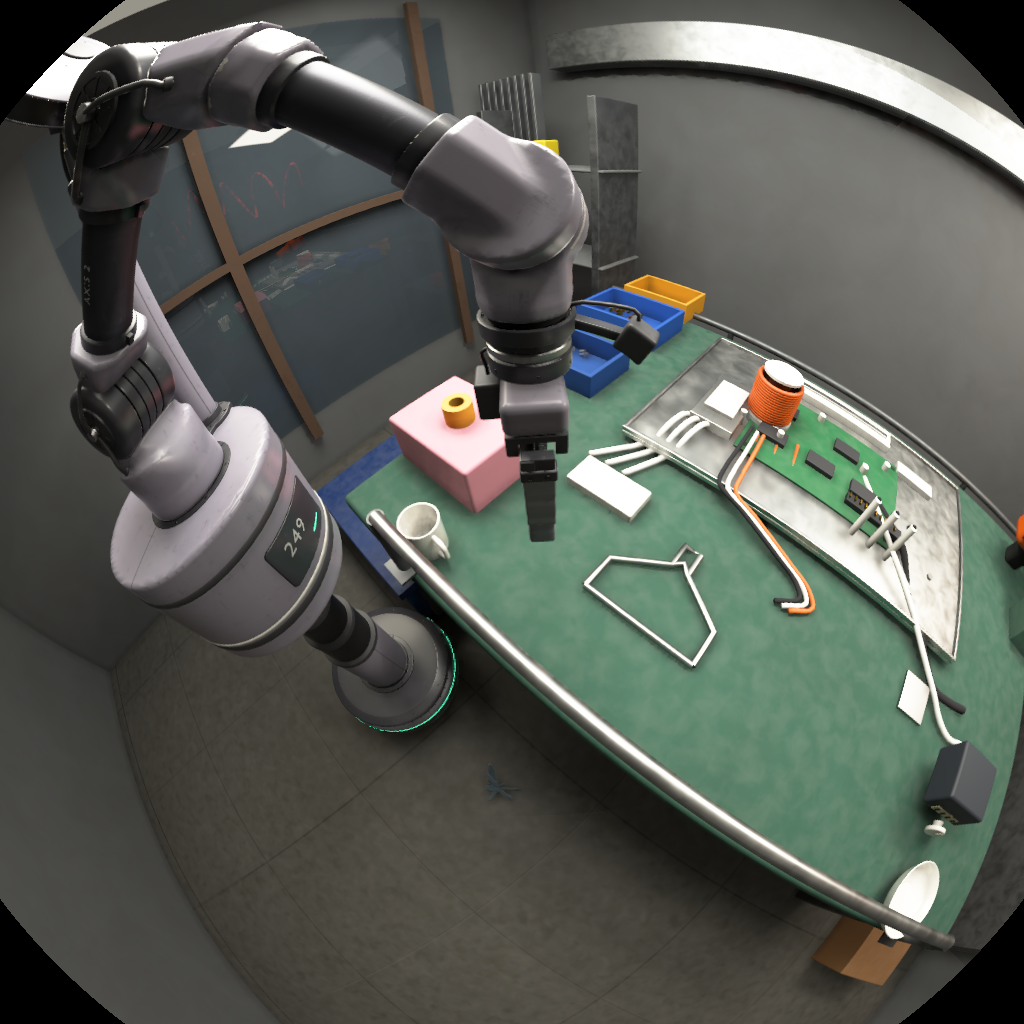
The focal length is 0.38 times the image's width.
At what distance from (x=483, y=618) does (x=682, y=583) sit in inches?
16.94

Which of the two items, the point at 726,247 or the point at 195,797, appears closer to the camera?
the point at 195,797

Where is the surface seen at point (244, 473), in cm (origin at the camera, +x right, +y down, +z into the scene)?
(-33.5, -4.8, 40.3)

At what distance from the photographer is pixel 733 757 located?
19.79 inches

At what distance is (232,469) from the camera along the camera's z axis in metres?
0.412

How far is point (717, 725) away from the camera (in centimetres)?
54.4

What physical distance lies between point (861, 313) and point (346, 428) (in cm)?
282.1

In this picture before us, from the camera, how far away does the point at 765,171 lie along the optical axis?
40.25 inches

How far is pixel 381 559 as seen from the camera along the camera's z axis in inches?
51.46

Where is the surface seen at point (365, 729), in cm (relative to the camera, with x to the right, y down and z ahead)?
(-55.1, 81.7, 122.5)

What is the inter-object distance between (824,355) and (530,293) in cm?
216.4

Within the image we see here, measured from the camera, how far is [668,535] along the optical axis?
2.584 ft

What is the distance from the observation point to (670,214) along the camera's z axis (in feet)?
5.123

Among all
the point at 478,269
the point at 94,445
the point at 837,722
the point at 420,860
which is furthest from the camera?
the point at 420,860

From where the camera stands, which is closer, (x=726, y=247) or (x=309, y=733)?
(x=309, y=733)

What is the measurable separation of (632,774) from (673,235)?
7.839ft

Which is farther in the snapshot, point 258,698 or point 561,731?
point 258,698

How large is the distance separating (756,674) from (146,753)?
8.459ft

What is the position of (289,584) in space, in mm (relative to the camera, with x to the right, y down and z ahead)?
(-319, 104, 485)

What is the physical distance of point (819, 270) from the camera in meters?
1.184

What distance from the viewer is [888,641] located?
54.6 cm

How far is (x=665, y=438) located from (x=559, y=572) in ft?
1.492

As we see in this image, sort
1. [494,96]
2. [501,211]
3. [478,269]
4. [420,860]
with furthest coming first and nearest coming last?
[494,96] → [420,860] → [478,269] → [501,211]
